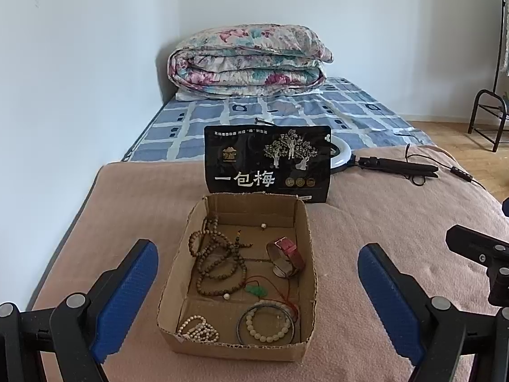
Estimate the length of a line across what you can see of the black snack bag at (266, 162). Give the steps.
Actual size ≈ 23.4 cm
Endpoints: (204, 161), (329, 164)
Size in pixels = sqrt((329 - 204)^2 + (164 - 161)^2) = 125 px
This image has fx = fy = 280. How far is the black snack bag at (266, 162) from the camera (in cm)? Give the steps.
Distance = focal length * actual size / size in pixels = 280 * 23.4 / 125 = 52.4 cm
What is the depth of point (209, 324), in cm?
30.7
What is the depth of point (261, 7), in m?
1.465
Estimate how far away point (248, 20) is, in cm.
150.1
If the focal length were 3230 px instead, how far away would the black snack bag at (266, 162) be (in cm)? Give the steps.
Distance = focal length * actual size / size in pixels = 3230 * 23.4 / 125 = 604.7 cm
